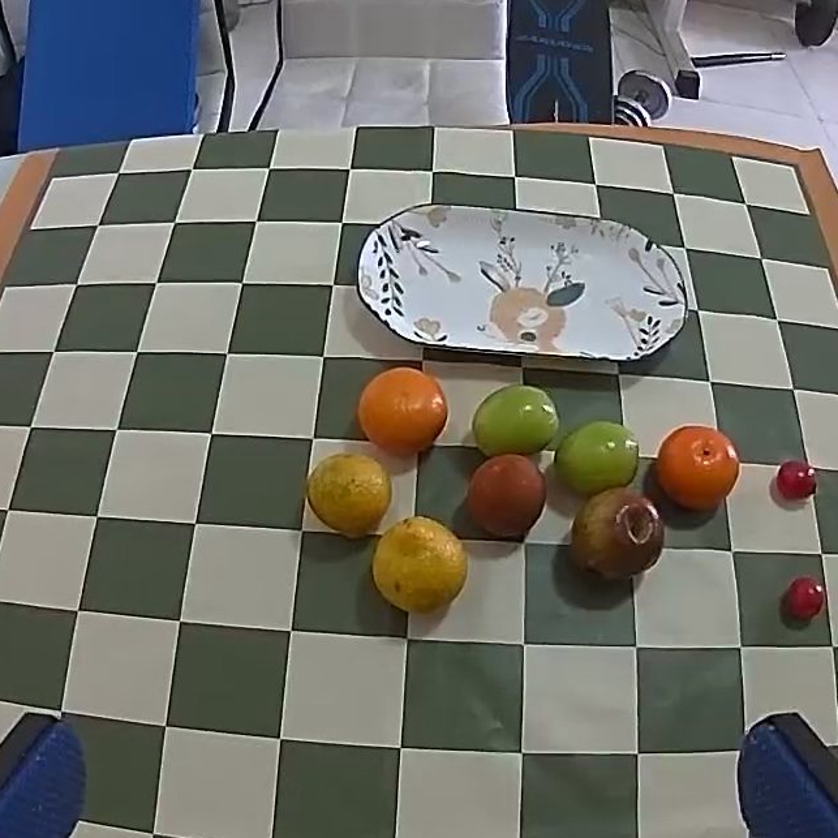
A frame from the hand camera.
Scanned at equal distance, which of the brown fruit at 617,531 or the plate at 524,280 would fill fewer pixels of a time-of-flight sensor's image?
the brown fruit

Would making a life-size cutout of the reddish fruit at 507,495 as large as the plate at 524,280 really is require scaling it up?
yes

